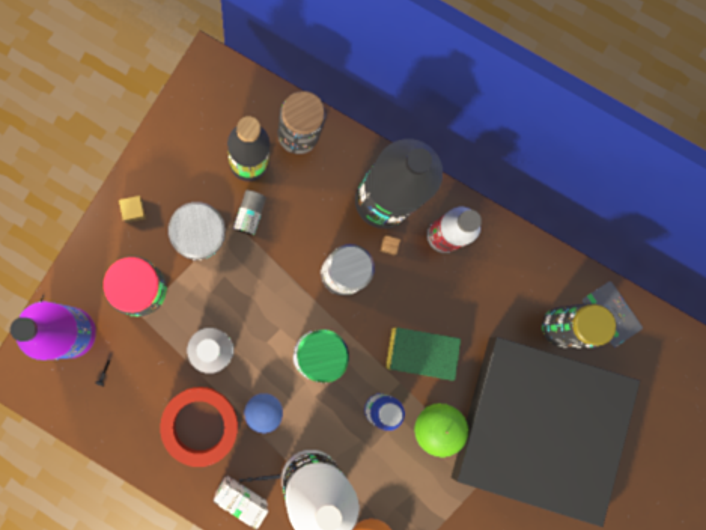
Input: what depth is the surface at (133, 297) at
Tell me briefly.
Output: Close to 1.28 m.
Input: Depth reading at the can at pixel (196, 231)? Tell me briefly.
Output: Depth: 1.37 m.
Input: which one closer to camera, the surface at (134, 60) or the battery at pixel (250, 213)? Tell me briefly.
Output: It's the battery at pixel (250, 213).
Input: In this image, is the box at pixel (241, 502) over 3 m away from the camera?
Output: nope
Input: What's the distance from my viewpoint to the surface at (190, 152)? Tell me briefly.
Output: Estimated at 1.41 m.
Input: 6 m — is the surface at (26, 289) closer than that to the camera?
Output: yep
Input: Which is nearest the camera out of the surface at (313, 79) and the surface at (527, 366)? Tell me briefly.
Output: The surface at (527, 366) is nearer the lens.
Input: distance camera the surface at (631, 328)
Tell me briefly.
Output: Its depth is about 1.46 m.
